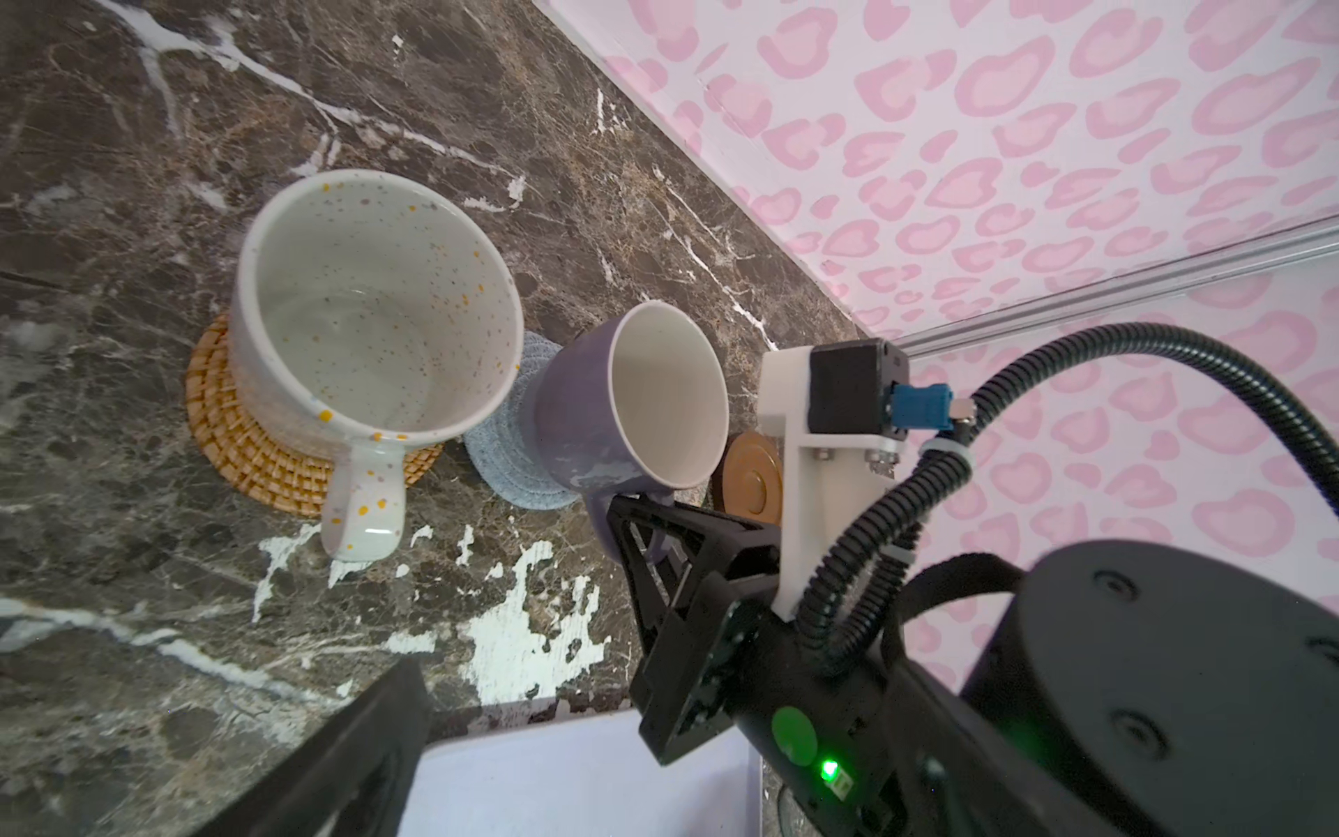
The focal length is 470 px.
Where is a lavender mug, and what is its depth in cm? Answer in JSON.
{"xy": [644, 370], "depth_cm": 27.5}
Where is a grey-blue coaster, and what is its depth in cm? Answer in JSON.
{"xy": [513, 475], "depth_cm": 28.3}
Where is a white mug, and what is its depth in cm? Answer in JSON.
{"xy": [374, 329], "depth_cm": 23.4}
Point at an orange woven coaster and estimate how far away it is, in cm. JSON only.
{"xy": [281, 478], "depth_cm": 20.7}
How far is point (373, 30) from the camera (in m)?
0.273
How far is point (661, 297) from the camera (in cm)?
41.4
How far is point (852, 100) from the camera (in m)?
0.456
